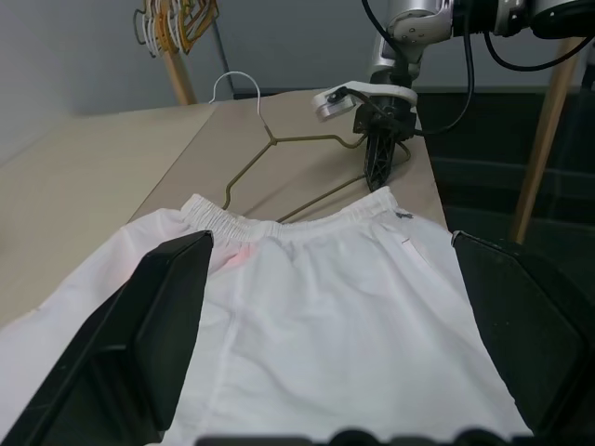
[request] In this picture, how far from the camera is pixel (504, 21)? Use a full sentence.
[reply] Relative to the camera, pixel (504, 21) sits at a depth of 14.3 in.
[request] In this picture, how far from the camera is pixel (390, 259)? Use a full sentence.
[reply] Relative to the camera, pixel (390, 259) sits at a depth of 13.1 in.
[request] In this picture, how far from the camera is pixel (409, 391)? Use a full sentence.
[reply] Relative to the camera, pixel (409, 391) sits at a depth of 9.6 in.
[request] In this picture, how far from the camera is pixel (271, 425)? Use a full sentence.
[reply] Relative to the camera, pixel (271, 425) sits at a depth of 9.4 in.
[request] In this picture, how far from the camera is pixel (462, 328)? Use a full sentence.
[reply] Relative to the camera, pixel (462, 328) sits at a depth of 10.5 in.
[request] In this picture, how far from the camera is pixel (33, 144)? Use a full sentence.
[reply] Relative to the camera, pixel (33, 144) sits at a depth of 30.1 in.
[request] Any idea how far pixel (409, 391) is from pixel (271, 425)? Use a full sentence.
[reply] A string stretched from pixel (409, 391) to pixel (271, 425) would measure 3.7 in.
